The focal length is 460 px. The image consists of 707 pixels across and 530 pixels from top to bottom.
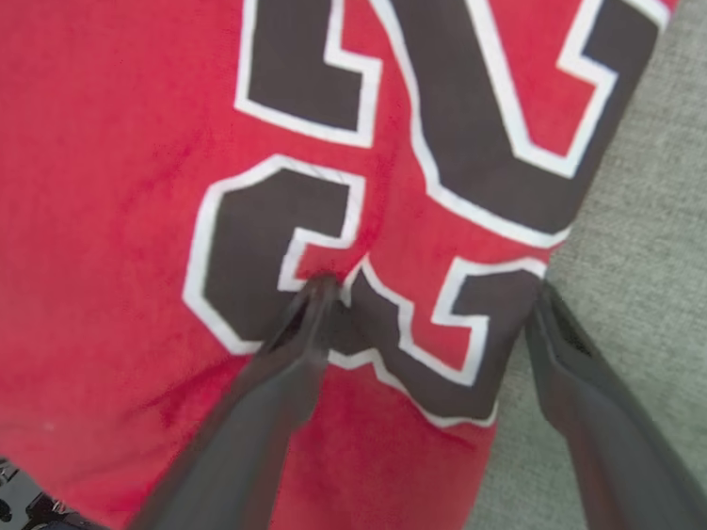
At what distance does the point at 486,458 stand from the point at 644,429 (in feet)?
0.153

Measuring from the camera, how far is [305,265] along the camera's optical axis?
0.101 meters

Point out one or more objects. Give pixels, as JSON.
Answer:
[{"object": "garment", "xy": [44, 145]}]

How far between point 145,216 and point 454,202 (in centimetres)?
7.2

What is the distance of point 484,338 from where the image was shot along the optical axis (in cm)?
8.7

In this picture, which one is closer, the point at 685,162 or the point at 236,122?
the point at 685,162

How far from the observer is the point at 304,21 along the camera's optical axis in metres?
0.085

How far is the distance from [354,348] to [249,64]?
6.3 centimetres

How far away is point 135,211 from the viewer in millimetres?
111

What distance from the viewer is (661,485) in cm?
5.8

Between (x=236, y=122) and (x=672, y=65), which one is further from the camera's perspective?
(x=236, y=122)

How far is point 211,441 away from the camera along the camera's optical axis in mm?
68

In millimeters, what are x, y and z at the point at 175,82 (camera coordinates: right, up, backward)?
(-38, 39, -102)

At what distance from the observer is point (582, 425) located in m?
0.070

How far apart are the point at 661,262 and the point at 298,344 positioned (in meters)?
0.071

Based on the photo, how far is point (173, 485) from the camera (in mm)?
63

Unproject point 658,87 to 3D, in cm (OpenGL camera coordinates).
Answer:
(5.5, 3.2, -7.6)
